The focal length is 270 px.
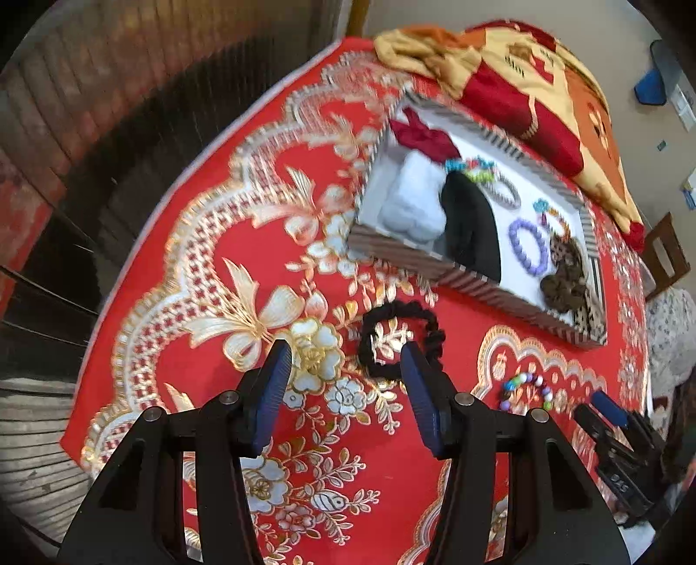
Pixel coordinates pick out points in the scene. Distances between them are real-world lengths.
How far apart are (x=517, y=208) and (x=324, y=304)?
26.2cm

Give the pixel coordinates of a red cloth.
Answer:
[209,244]

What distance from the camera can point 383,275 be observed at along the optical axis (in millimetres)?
206

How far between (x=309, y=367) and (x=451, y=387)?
4.35 inches

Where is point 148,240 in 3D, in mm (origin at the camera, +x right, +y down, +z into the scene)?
(-166, -38, 181)

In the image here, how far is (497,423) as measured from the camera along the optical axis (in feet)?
0.223

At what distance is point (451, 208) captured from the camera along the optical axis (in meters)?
0.207

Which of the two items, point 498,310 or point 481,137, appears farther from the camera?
point 481,137

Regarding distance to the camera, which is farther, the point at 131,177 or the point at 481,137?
the point at 481,137

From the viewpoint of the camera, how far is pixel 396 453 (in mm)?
164

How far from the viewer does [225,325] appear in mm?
173

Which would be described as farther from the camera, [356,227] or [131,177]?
[131,177]

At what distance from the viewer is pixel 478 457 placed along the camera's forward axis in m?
0.052

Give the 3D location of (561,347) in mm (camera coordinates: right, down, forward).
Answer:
(242, 70, 221)

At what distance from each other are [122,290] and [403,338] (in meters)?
0.228

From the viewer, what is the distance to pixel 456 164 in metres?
0.263

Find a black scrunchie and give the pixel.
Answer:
(398,339)

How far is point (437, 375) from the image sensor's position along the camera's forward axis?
92mm

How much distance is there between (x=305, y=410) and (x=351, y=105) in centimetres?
32.4
